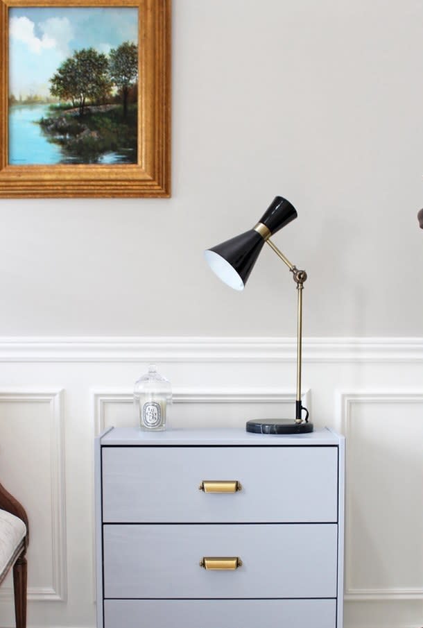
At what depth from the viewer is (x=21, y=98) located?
2.27 meters

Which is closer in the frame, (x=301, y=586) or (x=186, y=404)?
(x=301, y=586)

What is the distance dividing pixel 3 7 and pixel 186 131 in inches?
25.7

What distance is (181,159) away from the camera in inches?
90.2

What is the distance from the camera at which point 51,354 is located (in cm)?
233

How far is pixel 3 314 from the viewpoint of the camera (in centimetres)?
233

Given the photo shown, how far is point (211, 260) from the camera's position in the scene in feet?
6.88

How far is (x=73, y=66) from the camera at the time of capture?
227 cm

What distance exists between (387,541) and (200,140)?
1.39 metres

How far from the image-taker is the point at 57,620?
7.58ft

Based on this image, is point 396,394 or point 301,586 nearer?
point 301,586

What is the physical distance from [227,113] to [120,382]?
2.91 feet

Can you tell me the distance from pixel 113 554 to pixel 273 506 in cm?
45

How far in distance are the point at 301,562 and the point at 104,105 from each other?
4.75ft

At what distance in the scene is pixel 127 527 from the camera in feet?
6.42

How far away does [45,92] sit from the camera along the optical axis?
7.47 ft

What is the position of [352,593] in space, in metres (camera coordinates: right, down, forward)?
(0.45, 0.89, 2.32)

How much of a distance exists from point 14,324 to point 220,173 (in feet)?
2.61

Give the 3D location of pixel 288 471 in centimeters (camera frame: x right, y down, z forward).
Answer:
(21, 42, 196)

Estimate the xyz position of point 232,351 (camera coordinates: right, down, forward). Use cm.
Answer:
(7, 12, 234)
